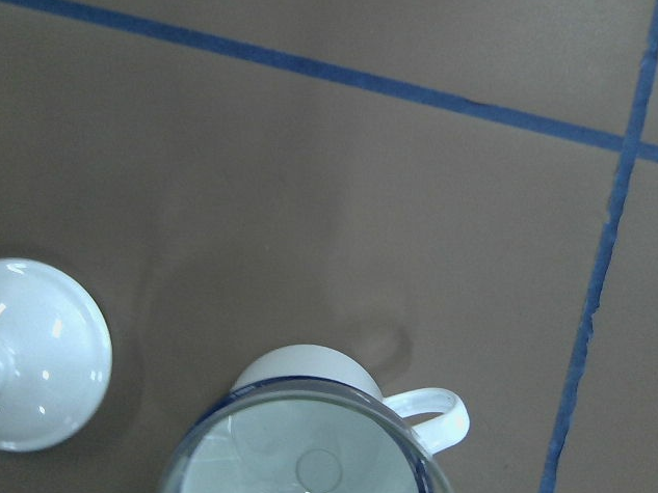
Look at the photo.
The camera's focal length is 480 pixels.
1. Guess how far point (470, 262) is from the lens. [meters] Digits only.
0.339
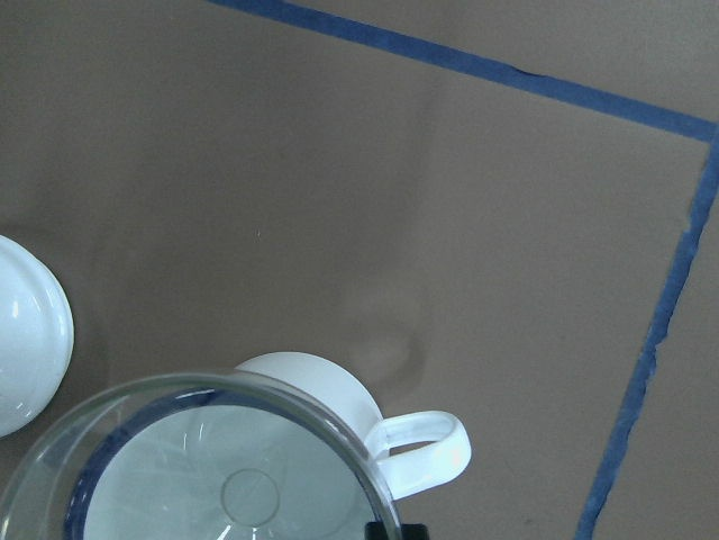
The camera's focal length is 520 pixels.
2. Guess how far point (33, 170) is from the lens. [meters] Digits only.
0.265
